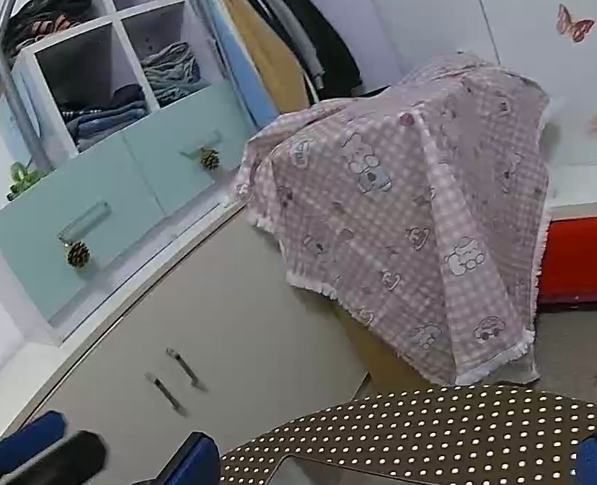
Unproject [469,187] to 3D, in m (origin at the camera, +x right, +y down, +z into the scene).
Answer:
(0.337, -0.118, 0.849)

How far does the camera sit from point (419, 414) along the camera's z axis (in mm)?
327

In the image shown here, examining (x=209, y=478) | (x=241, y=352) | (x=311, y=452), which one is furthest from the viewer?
(x=241, y=352)

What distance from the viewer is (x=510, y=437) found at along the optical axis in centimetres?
26.1

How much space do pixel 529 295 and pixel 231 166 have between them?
874 millimetres

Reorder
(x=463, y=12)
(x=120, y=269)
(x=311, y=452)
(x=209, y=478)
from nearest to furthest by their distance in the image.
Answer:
(x=209, y=478) → (x=311, y=452) → (x=120, y=269) → (x=463, y=12)

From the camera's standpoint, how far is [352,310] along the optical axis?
3.732 feet

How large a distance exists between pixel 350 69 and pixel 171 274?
90.4cm

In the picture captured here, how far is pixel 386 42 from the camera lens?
4.530 ft

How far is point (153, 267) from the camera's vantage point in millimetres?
910

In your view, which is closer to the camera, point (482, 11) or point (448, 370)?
point (448, 370)

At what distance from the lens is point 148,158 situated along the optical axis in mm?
984

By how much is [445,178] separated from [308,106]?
59.1 cm

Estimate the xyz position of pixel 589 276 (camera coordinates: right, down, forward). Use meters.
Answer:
(0.839, 0.076, 1.097)

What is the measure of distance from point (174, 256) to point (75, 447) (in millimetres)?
787

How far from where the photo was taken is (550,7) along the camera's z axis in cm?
108.1

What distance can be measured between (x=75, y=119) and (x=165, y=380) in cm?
58.8

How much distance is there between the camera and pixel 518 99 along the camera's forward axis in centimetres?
108.5

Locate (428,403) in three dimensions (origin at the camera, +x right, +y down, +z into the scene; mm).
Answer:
(103, 130, 331)

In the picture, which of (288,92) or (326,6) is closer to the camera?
(288,92)

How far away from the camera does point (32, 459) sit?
18.5 cm

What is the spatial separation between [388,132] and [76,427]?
0.80 m
